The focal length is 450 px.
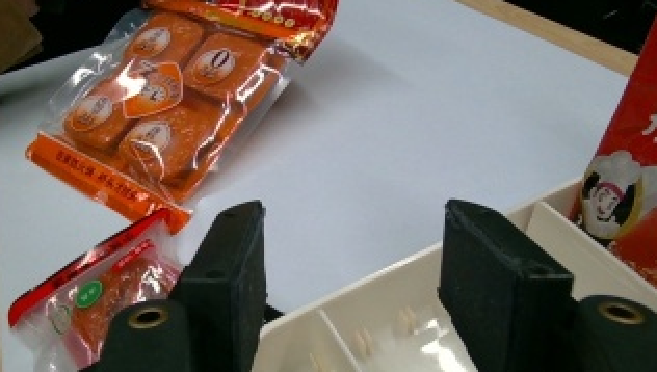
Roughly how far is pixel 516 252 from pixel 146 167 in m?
0.30

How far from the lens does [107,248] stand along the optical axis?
27.6 centimetres

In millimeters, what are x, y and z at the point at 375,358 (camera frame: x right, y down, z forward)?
(23, 87, 225)

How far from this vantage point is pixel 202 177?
32.9cm

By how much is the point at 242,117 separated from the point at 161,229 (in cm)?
10.7

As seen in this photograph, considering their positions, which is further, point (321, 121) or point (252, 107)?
point (321, 121)

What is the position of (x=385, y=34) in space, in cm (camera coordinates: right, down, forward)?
(6.1, -16.1, 49.0)

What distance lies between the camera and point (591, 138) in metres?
0.34

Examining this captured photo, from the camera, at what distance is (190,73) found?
0.37 meters

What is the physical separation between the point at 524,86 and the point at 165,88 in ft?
1.00

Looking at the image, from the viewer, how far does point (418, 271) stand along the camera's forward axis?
0.21 metres

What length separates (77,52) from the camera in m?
0.50

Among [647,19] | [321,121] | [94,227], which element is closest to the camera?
[94,227]

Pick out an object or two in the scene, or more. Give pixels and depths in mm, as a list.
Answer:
- white divided tray (416, 368): 221 mm
- small red packet (98, 302): 240 mm

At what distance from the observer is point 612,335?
0.201 feet

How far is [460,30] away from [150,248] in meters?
0.39

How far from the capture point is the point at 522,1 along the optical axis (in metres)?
1.53

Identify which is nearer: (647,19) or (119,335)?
(119,335)
